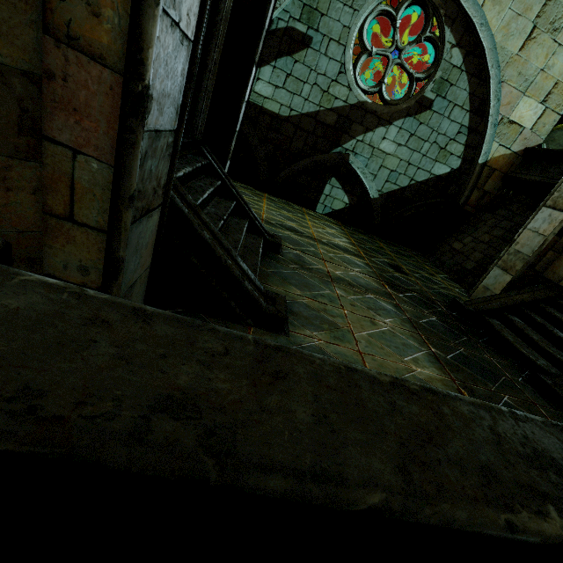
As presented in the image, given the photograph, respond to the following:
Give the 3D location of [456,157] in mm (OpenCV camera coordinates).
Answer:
(5962, -4199, 9562)

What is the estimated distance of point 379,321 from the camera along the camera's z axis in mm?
4434

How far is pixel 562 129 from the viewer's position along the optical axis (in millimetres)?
13086

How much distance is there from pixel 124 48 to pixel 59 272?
1322 mm

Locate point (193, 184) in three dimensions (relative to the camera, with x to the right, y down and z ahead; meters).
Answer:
(-1.18, -1.31, 3.80)

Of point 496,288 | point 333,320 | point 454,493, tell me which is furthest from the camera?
point 496,288

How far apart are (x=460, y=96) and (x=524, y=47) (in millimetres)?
1903

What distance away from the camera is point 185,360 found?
46.1 inches

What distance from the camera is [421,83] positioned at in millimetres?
13484

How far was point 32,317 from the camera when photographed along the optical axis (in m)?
1.07

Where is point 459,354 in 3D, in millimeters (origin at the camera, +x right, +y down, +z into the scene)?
(2838, 1170, 4484)

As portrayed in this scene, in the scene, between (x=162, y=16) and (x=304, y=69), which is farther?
(x=304, y=69)

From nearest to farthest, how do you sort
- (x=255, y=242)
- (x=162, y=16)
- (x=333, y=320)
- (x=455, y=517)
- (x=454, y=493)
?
(x=455, y=517)
(x=454, y=493)
(x=162, y=16)
(x=333, y=320)
(x=255, y=242)

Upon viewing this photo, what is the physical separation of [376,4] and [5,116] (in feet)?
33.4

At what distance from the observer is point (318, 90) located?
8.55 metres

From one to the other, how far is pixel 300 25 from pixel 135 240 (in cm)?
916

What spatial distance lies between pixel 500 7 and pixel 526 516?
11.8m

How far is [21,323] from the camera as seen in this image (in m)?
1.04

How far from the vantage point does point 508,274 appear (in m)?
6.98

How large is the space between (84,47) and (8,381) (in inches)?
56.1

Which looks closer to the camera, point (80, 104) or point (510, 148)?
point (80, 104)

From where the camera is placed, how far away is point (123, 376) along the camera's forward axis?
3.31ft

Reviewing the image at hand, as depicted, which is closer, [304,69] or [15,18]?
[15,18]
